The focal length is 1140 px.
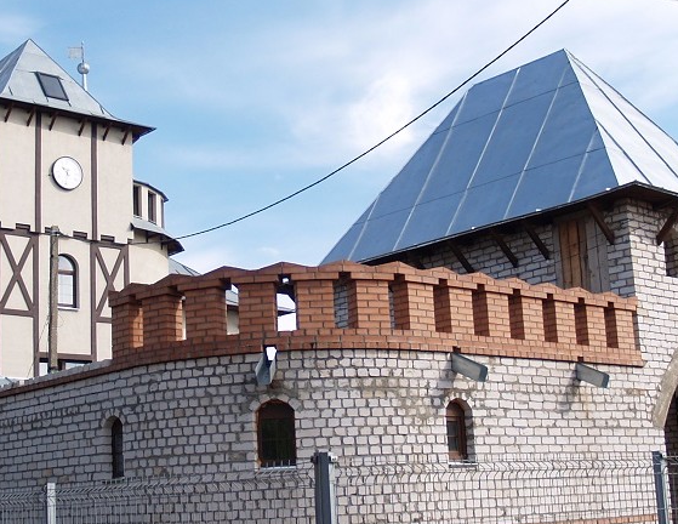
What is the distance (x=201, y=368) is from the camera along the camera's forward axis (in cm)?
1157

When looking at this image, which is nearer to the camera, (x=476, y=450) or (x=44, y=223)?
(x=476, y=450)

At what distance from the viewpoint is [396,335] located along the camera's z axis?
1169 cm

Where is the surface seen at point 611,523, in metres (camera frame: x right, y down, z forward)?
(3.10, 2.98, 13.17)

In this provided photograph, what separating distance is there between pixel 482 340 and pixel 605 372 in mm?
1943

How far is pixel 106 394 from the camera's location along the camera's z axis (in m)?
12.3

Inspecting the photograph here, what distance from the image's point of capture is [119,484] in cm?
1196

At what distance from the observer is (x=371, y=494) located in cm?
1132

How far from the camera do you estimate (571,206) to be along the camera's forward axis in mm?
14831

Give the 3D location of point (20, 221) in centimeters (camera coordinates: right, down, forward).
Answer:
(-758, -96, 2666)

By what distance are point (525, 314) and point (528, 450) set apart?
150cm

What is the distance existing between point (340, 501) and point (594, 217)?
570 cm

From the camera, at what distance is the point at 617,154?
15201 millimetres

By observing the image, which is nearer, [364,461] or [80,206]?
[364,461]

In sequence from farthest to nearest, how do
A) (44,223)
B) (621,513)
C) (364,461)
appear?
(44,223)
(621,513)
(364,461)

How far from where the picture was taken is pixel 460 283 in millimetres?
12255

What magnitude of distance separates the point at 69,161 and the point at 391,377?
725 inches

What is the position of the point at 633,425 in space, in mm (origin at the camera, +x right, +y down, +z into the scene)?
(3542, 1968, 13962)

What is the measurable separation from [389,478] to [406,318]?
1668 mm

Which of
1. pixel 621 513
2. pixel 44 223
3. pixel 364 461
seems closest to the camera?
pixel 364 461

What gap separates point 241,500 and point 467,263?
249 inches

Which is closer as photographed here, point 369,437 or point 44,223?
point 369,437

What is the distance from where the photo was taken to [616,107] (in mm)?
17234
